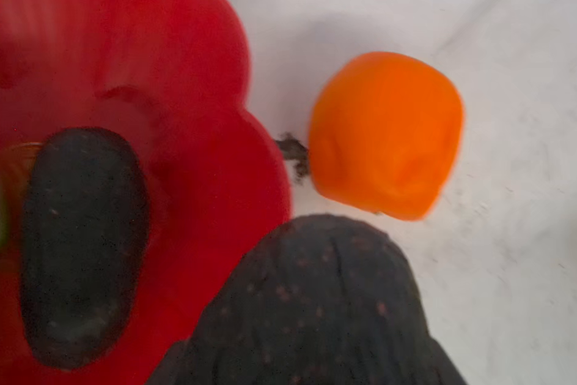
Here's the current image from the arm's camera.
If you read the photo like a line of Hebrew text, does the red scalloped fruit bowl located at (7, 4) come before or after the middle?
a: before b: after
b: after
If you stood opposite the camera facing the lens, which side is the red scalloped fruit bowl located at (7, 4) on, right or left?
a: left b: right
b: right
